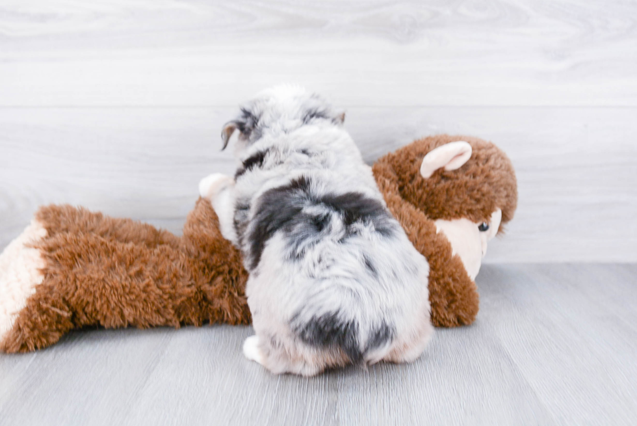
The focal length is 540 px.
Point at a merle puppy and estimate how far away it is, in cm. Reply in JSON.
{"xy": [316, 242], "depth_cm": 46.7}
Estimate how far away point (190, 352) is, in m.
0.526
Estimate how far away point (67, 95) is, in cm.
68.1
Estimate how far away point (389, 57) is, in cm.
67.2
